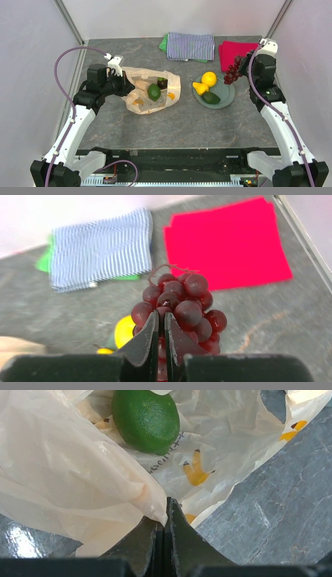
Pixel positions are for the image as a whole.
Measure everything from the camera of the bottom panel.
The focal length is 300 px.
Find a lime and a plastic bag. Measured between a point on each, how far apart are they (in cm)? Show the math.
Lime: pixel (145, 413), depth ~ 29.0 cm
Plastic bag: pixel (35, 436), depth ~ 14.9 cm
Difference across the image ~ 5.8 cm
Depth difference = 29.0 - 14.9 = 14.1 cm
Distance = sqrt(difference across the image**2 + depth difference**2) = sqrt(5.8**2 + 14.1**2) = 15.2 cm
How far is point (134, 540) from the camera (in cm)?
9.4
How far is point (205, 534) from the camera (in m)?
0.372
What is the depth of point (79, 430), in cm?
13.6
